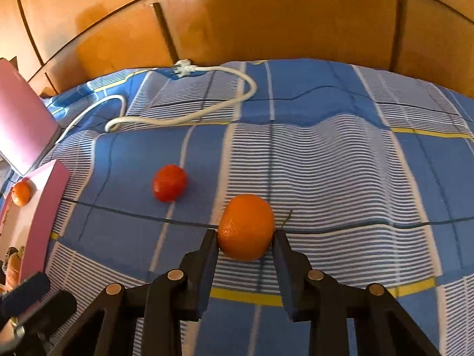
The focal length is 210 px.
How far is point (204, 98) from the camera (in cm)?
23.2
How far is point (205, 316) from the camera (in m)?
0.105
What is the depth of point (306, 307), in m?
0.063
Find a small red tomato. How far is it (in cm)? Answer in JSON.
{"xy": [171, 180], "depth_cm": 15.2}
